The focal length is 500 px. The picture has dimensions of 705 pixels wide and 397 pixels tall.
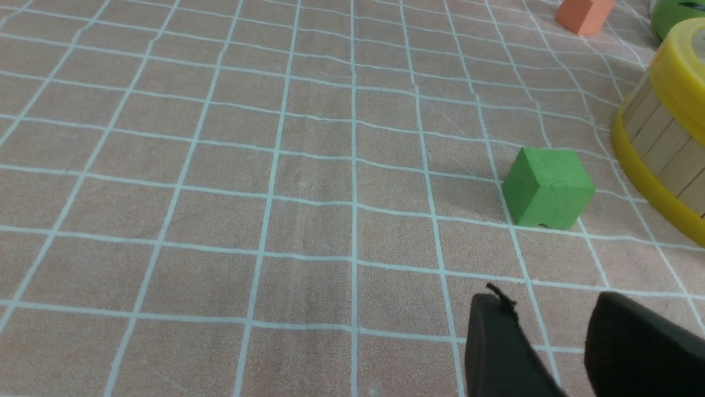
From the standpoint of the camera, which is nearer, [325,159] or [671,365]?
[671,365]

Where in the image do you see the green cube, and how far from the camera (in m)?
(548, 187), 0.262 m

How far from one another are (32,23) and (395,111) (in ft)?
0.85

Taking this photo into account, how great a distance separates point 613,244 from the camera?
289 millimetres

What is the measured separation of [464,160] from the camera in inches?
12.62

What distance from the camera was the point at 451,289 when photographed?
24.7 centimetres

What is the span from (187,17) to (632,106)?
13.16 inches

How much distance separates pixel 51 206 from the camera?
24.1 cm

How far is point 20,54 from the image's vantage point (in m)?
0.32

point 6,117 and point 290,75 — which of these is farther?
point 290,75

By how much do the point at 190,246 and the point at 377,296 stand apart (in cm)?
9.2

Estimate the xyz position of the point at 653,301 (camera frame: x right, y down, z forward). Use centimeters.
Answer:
(15.7, 5.1, 26.4)

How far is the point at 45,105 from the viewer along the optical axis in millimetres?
291

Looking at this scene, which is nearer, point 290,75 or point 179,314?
point 179,314

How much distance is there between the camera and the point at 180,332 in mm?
207

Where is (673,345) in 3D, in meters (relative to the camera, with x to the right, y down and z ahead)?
(0.060, 0.027, 0.094)

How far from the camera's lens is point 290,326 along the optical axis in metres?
0.22

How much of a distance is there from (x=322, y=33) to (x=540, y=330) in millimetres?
283
